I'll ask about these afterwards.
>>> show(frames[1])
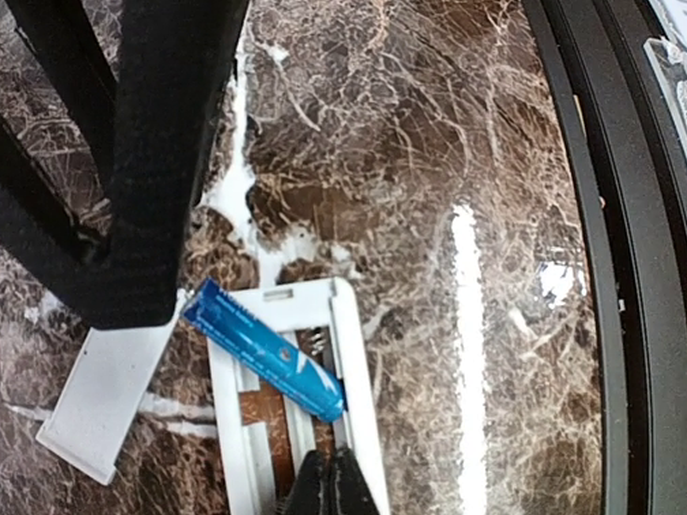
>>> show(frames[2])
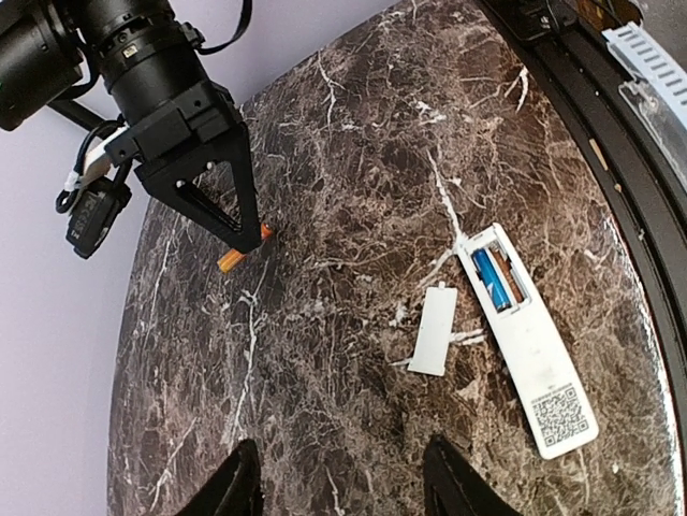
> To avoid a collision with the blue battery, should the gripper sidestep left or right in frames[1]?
Right.
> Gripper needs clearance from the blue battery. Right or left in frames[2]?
Left.
